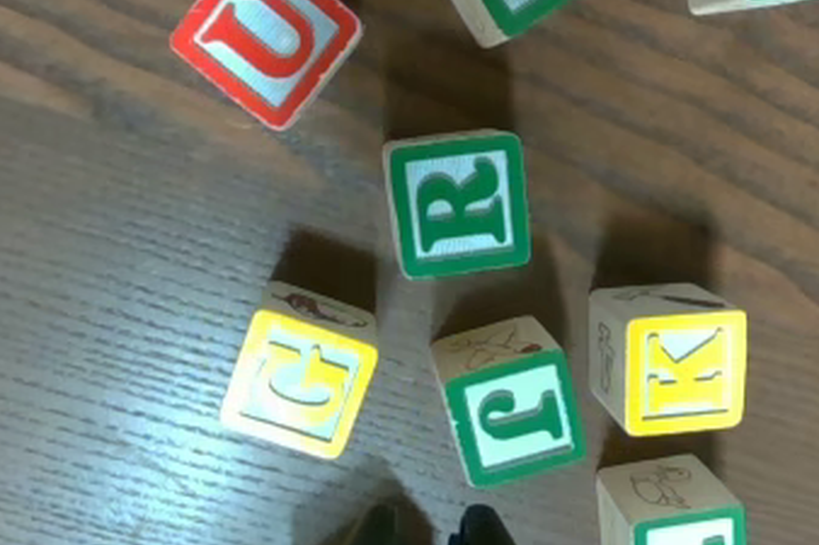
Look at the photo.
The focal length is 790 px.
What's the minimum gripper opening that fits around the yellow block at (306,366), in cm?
approximately 3.0 centimetres

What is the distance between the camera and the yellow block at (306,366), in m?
approximately 0.181 metres

